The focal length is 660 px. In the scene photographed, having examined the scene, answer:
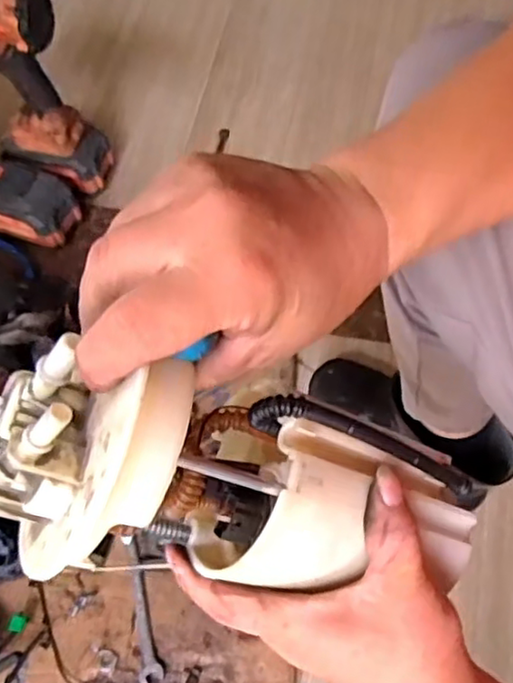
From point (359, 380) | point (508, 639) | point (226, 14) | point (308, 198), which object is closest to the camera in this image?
point (308, 198)

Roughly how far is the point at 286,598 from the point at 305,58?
3.806ft

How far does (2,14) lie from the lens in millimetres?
788

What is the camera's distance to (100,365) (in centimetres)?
24.0

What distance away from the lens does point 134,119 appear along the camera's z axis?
4.163ft

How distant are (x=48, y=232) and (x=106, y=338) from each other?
2.439 feet

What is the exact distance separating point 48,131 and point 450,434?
662mm

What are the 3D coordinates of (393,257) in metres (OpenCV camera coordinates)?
(0.058, -0.035, 0.280)

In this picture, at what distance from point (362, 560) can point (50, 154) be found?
0.820 m

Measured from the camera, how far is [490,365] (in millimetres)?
412

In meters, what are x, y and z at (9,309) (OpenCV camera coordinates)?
(-0.301, -0.034, 0.877)

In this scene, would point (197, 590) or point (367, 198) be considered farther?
point (197, 590)

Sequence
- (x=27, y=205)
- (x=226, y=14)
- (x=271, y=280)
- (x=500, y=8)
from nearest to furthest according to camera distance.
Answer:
(x=271, y=280)
(x=27, y=205)
(x=226, y=14)
(x=500, y=8)

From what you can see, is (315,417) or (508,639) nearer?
(315,417)

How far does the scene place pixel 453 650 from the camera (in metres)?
0.276

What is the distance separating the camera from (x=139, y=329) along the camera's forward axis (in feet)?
0.751

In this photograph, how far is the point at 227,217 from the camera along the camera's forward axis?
0.234 meters

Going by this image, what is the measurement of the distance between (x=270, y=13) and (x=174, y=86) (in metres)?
0.211

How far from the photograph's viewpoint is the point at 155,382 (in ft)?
0.809

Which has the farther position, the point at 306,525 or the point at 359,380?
the point at 359,380

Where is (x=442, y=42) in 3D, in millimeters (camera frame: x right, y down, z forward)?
(109, -170, 393)

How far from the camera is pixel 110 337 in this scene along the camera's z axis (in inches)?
9.17

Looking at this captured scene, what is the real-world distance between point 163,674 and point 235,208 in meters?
0.595
